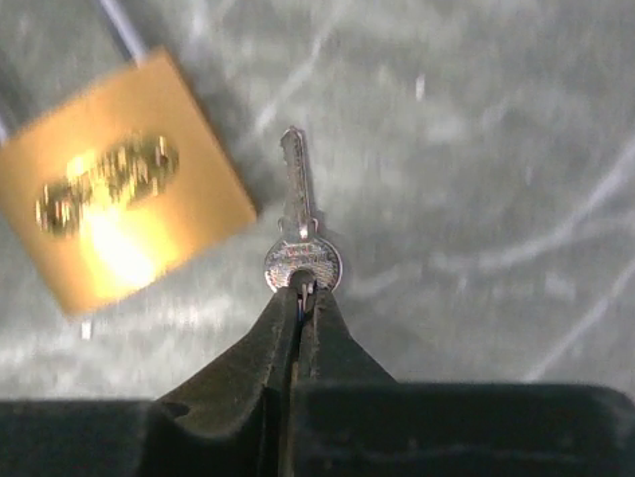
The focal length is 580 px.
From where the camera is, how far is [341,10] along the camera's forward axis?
13.9 centimetres

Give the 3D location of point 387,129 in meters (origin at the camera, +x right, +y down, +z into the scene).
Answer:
(0.017, -0.027, 0.144)

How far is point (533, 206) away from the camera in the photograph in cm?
14.5

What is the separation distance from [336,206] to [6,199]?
8.0 cm

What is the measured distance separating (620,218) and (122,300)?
0.132 m

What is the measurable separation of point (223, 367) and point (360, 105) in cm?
7.8

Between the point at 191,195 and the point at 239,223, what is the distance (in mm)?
13

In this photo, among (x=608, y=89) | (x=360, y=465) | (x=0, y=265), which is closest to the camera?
(x=360, y=465)

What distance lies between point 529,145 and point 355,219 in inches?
1.85

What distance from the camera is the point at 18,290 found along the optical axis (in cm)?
16.2

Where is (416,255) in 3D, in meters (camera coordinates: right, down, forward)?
(0.026, 0.004, 0.150)

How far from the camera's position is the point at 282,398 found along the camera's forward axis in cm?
8.0

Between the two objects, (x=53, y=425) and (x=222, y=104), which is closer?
(x=53, y=425)

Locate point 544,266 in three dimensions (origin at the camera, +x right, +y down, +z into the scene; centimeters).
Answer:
(5.8, 0.7, 14.8)

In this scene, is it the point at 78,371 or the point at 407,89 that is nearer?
the point at 407,89

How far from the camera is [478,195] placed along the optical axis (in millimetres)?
146

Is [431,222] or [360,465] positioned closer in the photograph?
[360,465]

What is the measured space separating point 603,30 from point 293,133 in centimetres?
7.8

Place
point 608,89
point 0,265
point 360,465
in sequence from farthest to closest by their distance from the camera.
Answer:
point 0,265, point 608,89, point 360,465

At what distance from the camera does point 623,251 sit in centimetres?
14.6

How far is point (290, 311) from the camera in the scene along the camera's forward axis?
0.410 ft

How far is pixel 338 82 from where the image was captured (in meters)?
0.142

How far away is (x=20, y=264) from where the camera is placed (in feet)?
0.526
